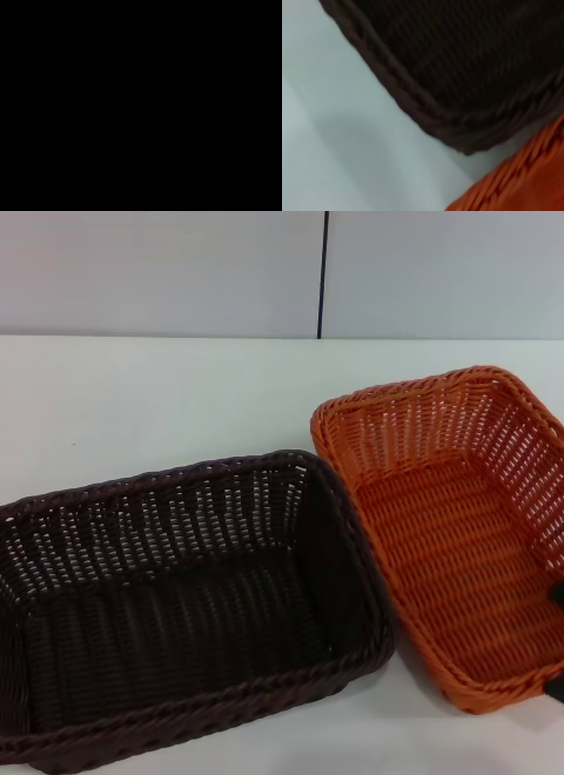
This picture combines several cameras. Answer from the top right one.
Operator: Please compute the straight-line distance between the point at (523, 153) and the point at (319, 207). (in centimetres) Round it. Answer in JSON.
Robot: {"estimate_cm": 15}
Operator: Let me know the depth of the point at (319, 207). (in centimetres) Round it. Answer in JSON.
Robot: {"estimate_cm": 35}
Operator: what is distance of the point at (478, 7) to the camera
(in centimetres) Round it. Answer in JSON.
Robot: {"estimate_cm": 41}
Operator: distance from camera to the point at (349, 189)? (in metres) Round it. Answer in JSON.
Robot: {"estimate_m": 0.35}
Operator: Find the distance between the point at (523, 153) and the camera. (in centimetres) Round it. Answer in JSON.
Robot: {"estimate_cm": 26}
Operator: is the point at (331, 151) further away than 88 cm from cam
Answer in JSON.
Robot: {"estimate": false}
